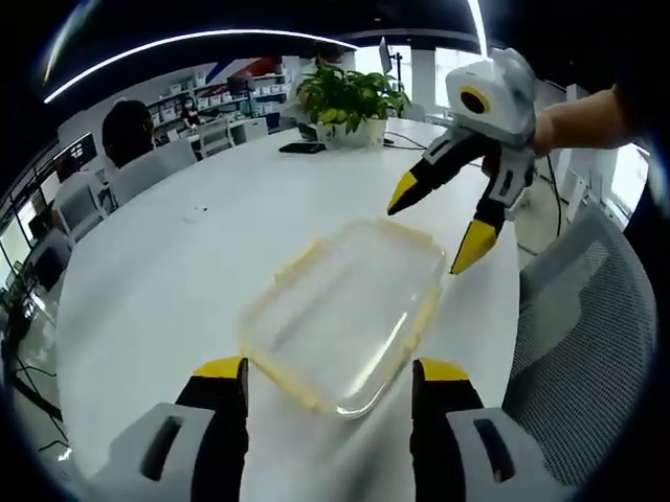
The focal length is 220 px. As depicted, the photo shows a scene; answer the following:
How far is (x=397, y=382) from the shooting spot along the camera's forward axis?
0.545ft

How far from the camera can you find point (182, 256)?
12.13 inches

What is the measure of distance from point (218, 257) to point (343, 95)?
0.65 meters

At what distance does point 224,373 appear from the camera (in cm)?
8.3

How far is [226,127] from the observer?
8.512 feet

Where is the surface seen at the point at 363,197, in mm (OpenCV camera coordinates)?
(61, -118, 417)

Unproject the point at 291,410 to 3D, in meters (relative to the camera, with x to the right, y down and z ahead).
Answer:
(-0.034, 0.127, 0.151)

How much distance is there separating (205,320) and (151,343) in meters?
0.09

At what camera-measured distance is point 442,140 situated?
0.19m

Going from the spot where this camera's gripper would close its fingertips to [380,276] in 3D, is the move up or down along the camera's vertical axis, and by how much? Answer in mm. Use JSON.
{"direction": "up", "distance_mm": 28}

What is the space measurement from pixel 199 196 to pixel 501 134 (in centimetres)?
62.1

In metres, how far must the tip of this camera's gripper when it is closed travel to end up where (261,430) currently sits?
0.11

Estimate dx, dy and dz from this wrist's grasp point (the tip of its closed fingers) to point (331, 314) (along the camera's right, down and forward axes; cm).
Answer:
(0.2, 0.7, 9.8)

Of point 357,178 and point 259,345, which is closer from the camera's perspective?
point 259,345

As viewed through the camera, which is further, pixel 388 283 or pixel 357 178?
pixel 357 178

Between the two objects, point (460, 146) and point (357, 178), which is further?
point (357, 178)

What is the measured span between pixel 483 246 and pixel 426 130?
138.7 centimetres

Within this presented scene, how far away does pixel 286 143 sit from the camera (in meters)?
0.85

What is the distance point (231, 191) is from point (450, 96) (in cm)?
49.6

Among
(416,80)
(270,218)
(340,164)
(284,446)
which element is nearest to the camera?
(284,446)

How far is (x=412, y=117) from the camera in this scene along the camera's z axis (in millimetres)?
2499

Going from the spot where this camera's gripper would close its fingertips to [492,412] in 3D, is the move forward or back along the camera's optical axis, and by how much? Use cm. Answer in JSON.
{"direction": "back", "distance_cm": 8.0}

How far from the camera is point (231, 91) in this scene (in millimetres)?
3156

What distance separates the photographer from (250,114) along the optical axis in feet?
12.01

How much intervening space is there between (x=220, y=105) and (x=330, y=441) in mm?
6264

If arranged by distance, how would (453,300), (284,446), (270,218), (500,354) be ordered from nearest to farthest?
1. (284,446)
2. (500,354)
3. (453,300)
4. (270,218)

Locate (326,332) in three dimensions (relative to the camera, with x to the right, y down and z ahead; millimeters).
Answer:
(-6, 71, 207)
